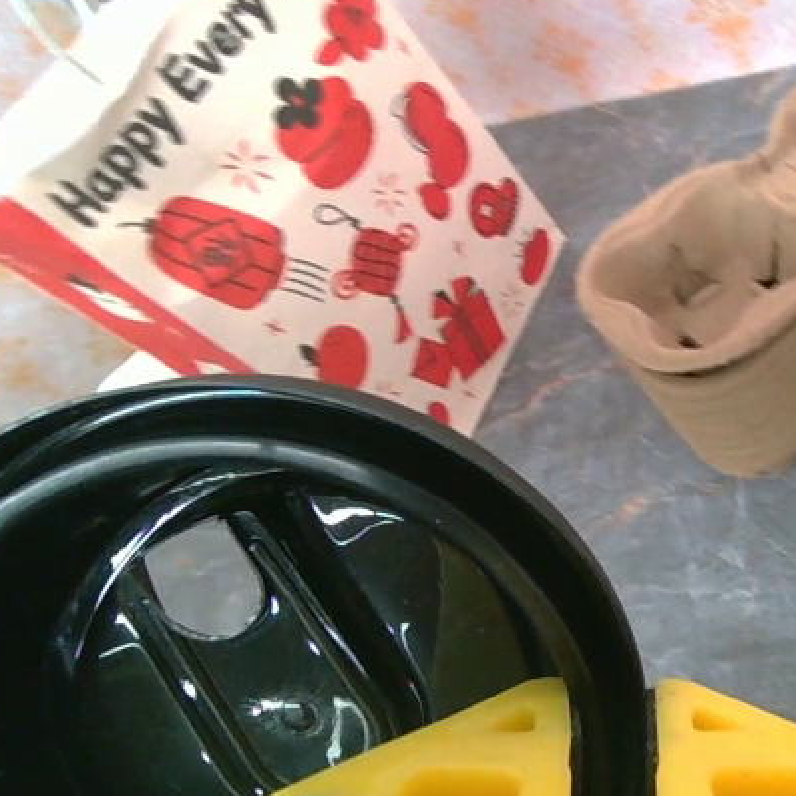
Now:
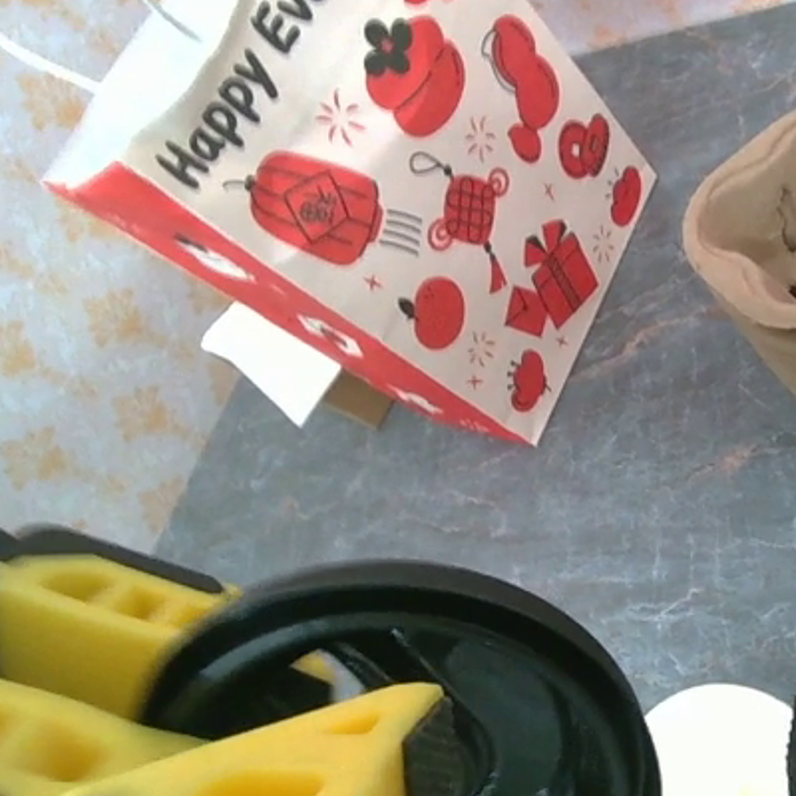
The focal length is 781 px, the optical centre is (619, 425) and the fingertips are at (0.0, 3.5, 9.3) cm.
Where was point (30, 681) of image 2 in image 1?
out of view
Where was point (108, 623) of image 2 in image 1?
out of view
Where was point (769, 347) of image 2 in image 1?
[657, 393]
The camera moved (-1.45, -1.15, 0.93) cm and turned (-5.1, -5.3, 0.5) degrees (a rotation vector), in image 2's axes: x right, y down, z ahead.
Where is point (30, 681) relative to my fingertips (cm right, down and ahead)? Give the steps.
Same point in image 1: out of view, so can't triangulate
Estimated depth ~ 13.3 cm
Right of the camera ~ -10.2 cm
Down from the camera ~ 4.4 cm
Offset = (right, down, depth) - fingertips = (-10.2, 4.4, 13.3) - (0.0, 3.5, 9.3) = (-10.2, 0.9, 4.0) cm
Between the fingers? no
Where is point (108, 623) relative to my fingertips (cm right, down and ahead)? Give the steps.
Same point in image 1: out of view, so can't triangulate
Estimated depth ~ 13.2 cm
Right of the camera = (x - centre x) * depth / focal length = (108 - 619) * 13.2 / 781 = -8.6 cm
Down from the camera = (y - centre y) * depth / focal length = (623 - 425) * 13.2 / 781 = 3.3 cm
Offset = (right, down, depth) - fingertips = (-8.6, 3.3, 13.2) - (0.0, 3.5, 9.3) = (-8.6, -0.2, 3.9) cm
Between the fingers? no
